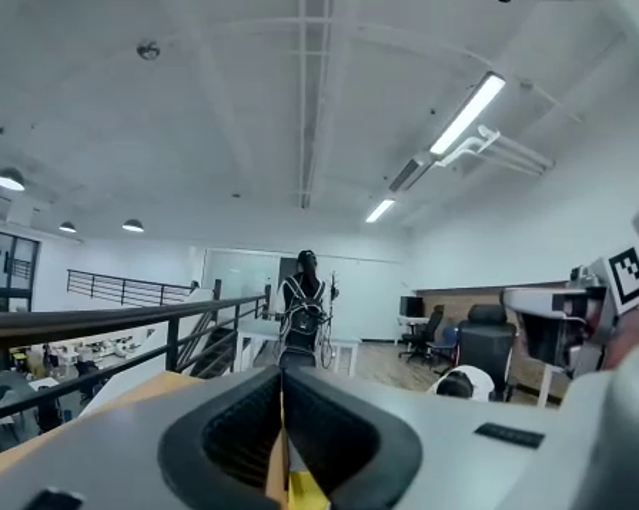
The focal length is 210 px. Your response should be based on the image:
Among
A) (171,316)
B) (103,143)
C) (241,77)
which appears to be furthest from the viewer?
(103,143)

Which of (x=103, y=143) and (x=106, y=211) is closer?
(x=103, y=143)

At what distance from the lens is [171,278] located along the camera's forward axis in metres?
5.21

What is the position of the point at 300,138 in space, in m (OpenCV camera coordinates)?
(-0.253, -1.853, 3.214)

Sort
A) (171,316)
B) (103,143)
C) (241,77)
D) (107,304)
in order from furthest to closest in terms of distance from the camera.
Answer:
(107,304), (103,143), (241,77), (171,316)

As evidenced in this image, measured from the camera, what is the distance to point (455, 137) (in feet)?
6.98

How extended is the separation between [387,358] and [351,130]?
13.679ft

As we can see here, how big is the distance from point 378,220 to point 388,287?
5.887 feet

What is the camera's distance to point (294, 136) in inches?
124.85

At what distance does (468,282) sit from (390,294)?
216.5 centimetres

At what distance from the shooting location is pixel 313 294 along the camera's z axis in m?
1.93

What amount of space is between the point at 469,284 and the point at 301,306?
3.48 m

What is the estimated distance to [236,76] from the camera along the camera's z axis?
1987mm

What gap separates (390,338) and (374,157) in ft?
14.25

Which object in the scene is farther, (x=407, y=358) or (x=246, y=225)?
(x=246, y=225)

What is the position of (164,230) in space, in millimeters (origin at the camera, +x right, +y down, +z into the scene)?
(-4398, -773, 5167)

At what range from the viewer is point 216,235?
547.0cm

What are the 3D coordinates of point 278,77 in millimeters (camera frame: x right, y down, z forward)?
(-379, -2078, 2090)

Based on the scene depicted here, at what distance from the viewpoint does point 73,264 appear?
4.39 metres

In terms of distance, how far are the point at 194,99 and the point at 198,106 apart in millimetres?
143

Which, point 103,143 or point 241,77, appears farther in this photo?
point 103,143

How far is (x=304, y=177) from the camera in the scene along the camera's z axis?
4369 mm

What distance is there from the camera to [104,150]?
8.762 feet
